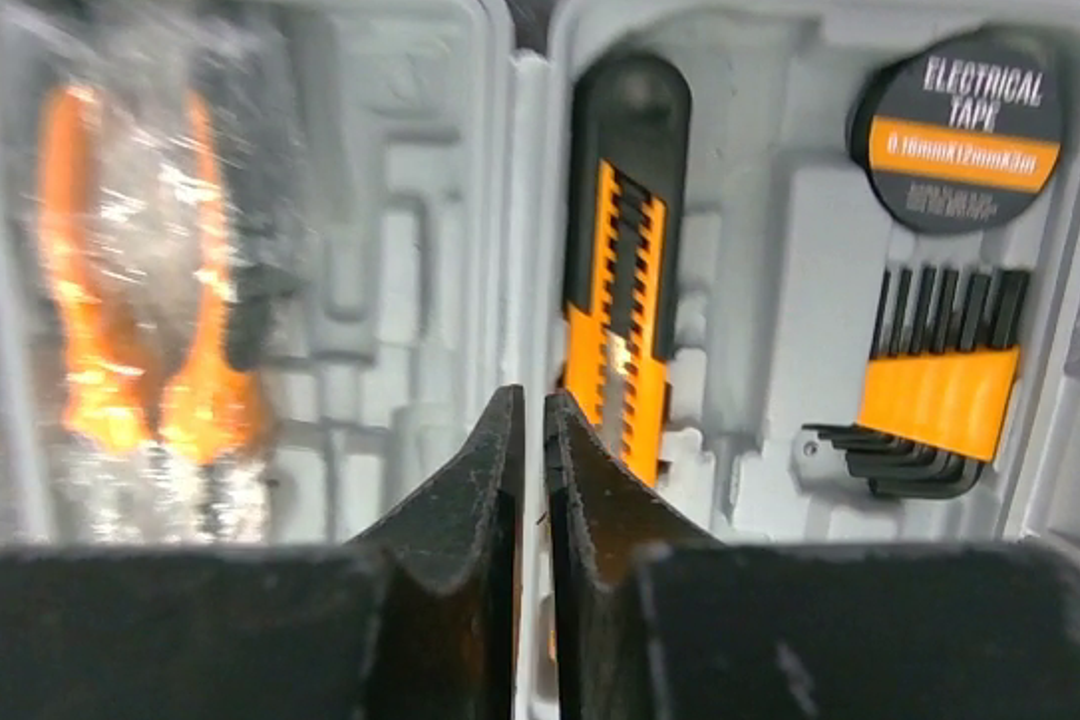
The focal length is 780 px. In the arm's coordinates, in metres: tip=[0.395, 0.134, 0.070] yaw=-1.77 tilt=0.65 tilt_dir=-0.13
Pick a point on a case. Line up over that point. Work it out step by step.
Case: pixel (424, 307)
Going straight down, the gripper lands at: (540, 356)
Offset right in the picture ≈ -0.028 m
Offset up in the picture ≈ 0.010 m
Picture right, in the arm's axes = (cos(yaw), sin(yaw)) = (cos(-1.77), sin(-1.77)) = (-0.198, -0.980)
Picture up, in the arm's axes = (-sin(yaw), cos(yaw)) = (0.980, -0.198)
Move = offset right * picture right + offset up * picture up = -0.028 * (-0.198, -0.980) + 0.010 * (0.980, -0.198) = (0.015, 0.025) m
Target = tip + move = (0.395, 0.134) + (0.015, 0.025) = (0.410, 0.159) m
Distance to move = sqrt(0.015^2 + 0.025^2) = 0.029 m
Lined up to begin with (within 0.02 m)? 0.029 >= 0.02, so no
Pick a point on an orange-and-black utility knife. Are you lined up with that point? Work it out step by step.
Orange-and-black utility knife: pixel (633, 102)
Going straight down, the gripper lands at: (540, 356)
Offset right in the picture ≈ 0.020 m
Offset up in the picture ≈ 0.056 m
Picture right, in the arm's axes = (cos(yaw), sin(yaw)) = (cos(-1.77), sin(-1.77)) = (-0.198, -0.980)
Picture up, in the arm's axes = (-sin(yaw), cos(yaw)) = (0.980, -0.198)
Move = offset right * picture right + offset up * picture up = 0.020 * (-0.198, -0.980) + 0.056 * (0.980, -0.198) = (0.051, -0.031) m
Target = tip + move = (0.395, 0.134) + (0.051, -0.031) = (0.446, 0.103) m
Distance to move = sqrt(0.051^2 + (-0.031)^2) = 0.060 m
Lined up (within 0.02 m)? 0.060 >= 0.02, so no
